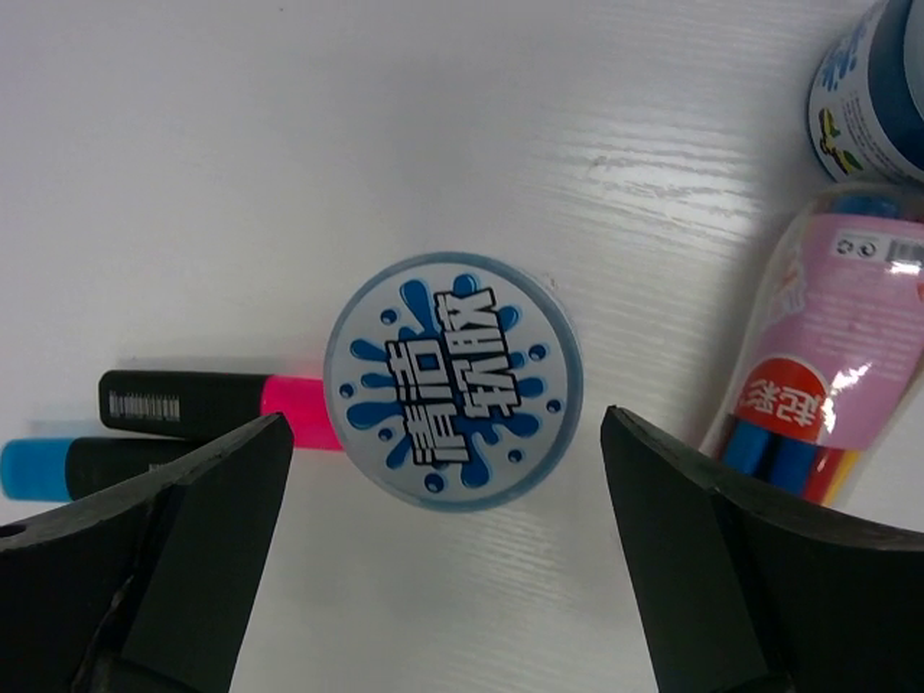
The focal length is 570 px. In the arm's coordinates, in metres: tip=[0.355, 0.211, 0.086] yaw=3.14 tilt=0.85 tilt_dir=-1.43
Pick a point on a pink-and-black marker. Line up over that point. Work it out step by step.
Pink-and-black marker: pixel (188, 404)
Where the gripper would land: (444, 424)
Offset right in the picture ≈ -0.105 m
Offset up in the picture ≈ -0.001 m
Picture right, in the arm's axes = (cos(yaw), sin(yaw)) = (cos(3.14), sin(3.14)) = (-1.000, 0.002)
Picture up, in the arm's axes = (-sin(yaw), cos(yaw)) = (-0.002, -1.000)
Move = offset right × picture right + offset up × picture up = -0.105 × (-1.000, 0.002) + (-0.001) × (-0.002, -1.000) = (0.105, 0.001) m
Target = tip + move = (0.355, 0.211) + (0.105, 0.001) = (0.460, 0.212) m
Distance to move = √(0.105² + 0.001²) = 0.105 m
Lined up before moving (within 0.02 m)? 0.105 ≥ 0.02, so no
